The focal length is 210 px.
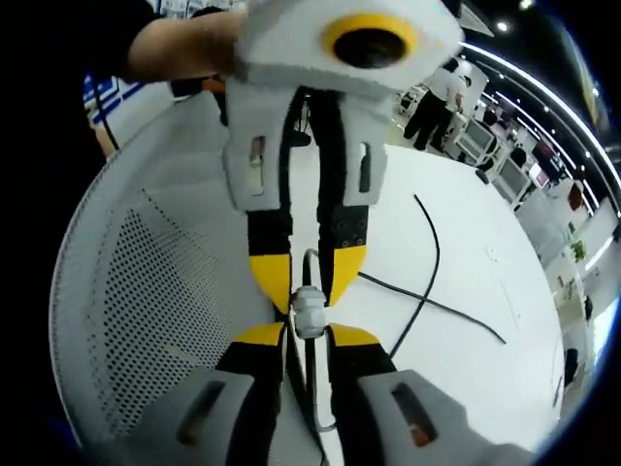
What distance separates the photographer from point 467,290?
0.33m

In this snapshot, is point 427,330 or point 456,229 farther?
point 456,229

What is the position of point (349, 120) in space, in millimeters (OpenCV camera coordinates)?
(19, -56, 88)

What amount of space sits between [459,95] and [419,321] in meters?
3.08

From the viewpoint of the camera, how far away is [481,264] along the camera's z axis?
39.1cm

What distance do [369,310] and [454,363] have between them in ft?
0.67

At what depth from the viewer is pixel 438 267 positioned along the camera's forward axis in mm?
357

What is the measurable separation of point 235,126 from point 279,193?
0.121 ft

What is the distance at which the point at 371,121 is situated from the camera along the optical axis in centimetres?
8.9

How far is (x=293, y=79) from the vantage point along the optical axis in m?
0.07

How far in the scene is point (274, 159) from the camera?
0.08 m

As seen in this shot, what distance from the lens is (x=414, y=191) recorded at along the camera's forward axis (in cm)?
49.2

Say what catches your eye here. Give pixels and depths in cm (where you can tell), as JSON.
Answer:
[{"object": "thin black cable", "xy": [310, 380]}, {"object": "gland", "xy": [309, 311], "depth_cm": 11.0}, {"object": "white mesh chair", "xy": [147, 292]}]

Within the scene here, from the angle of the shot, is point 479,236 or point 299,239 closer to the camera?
point 299,239

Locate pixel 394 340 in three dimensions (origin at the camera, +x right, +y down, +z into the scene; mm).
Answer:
(126, 158, 260)

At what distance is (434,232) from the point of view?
16.34 inches

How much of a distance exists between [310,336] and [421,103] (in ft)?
10.63

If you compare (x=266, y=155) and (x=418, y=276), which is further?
(x=418, y=276)
